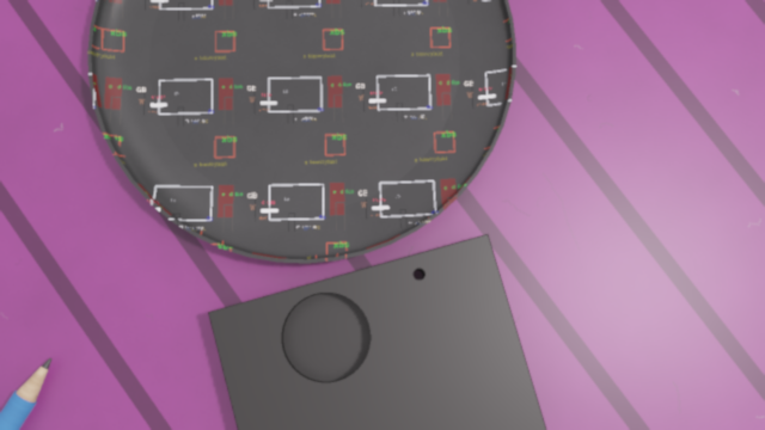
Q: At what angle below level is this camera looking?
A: 82°
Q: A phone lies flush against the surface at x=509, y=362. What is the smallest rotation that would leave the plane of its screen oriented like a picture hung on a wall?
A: 90°
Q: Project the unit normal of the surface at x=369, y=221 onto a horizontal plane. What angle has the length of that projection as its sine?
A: 15°
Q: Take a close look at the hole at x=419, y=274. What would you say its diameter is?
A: 0.006 metres
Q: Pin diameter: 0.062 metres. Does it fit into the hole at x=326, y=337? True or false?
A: False
